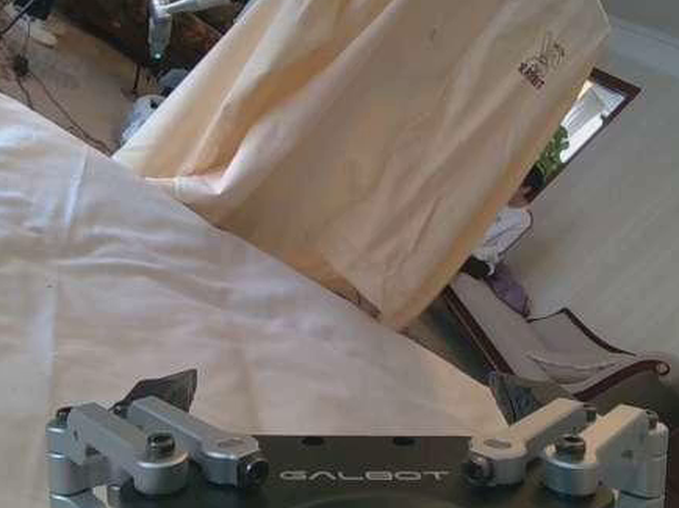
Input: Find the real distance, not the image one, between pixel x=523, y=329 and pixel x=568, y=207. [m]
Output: I'd say 1.126 metres.
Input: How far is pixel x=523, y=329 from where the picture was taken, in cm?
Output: Somewhere near 385.9 centimetres.
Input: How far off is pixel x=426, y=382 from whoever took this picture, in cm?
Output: It's about 104.1 centimetres away.
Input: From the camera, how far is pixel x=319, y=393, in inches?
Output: The depth is 28.9 inches.
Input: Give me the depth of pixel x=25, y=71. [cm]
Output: Pixel x=25, y=71 sits about 255.7 centimetres away.
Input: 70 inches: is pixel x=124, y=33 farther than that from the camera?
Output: yes
